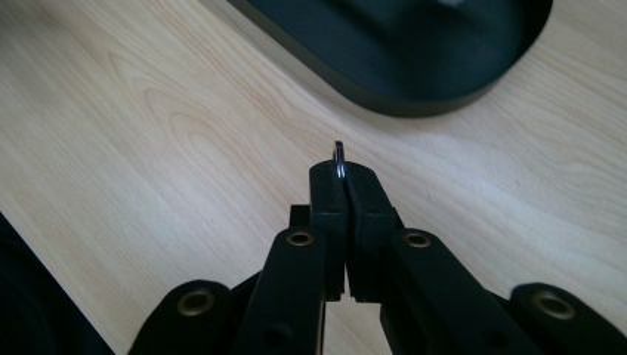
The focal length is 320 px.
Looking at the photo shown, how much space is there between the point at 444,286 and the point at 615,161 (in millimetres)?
214

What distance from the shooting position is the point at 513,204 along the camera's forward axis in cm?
19.8

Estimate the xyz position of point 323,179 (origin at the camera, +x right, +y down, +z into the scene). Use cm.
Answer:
(0.3, 0.1, 10.0)

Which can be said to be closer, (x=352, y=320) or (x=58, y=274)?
(x=352, y=320)

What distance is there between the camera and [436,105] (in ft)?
0.633

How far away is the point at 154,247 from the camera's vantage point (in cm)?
21.7

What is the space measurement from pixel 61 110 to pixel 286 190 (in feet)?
0.614

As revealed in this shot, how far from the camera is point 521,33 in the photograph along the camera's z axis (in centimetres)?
21.5

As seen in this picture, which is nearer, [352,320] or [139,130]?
[352,320]

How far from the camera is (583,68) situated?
0.208 metres

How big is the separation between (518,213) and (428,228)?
56mm

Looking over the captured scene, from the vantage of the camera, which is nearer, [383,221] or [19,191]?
[383,221]

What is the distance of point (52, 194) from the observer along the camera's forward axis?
232mm

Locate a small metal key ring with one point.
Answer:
[339, 159]

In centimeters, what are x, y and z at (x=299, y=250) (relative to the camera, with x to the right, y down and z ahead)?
(-0.3, 1.6, 7.0)

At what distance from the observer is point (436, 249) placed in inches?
2.79

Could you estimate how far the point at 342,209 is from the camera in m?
0.082

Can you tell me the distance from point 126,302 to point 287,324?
0.689 feet
